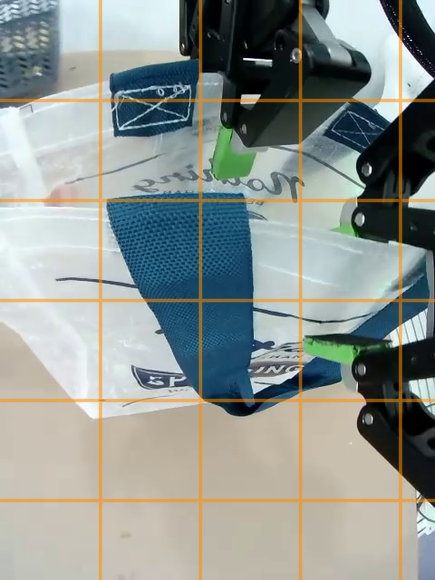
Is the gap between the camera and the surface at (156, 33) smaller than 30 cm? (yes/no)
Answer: no
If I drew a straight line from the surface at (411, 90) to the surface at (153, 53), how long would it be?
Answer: around 54.9 cm
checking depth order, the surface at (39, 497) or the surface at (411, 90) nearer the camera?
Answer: the surface at (39, 497)
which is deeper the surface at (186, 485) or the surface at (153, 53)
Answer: the surface at (153, 53)
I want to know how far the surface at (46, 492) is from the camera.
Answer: around 26.8 cm
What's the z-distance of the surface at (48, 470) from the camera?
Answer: around 27.9 cm
